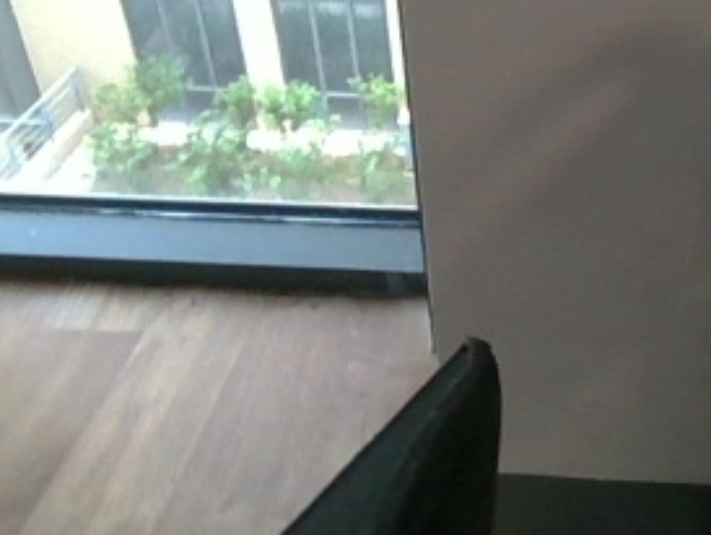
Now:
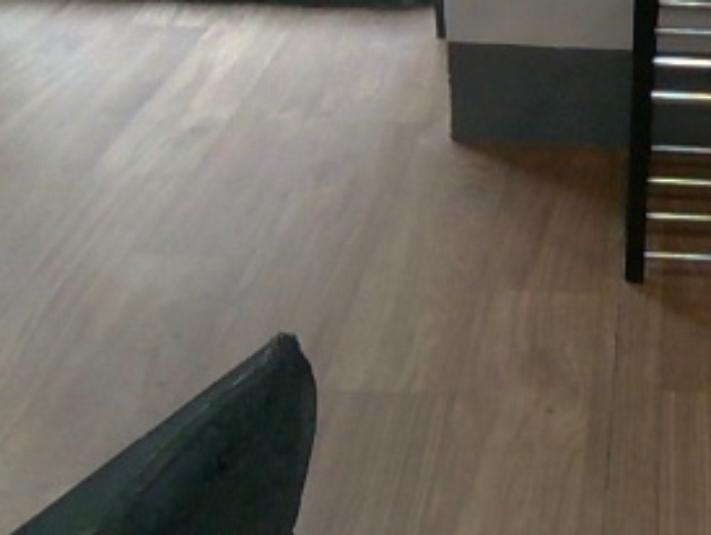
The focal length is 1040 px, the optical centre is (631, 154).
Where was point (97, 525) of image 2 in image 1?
on the gripper
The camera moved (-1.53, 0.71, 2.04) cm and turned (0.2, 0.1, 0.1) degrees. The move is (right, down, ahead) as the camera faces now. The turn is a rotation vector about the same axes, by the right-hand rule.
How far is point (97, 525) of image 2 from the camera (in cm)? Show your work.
Match in image 1: it moves with the camera, so can't triangulate
Depth ≈ 7.2 cm
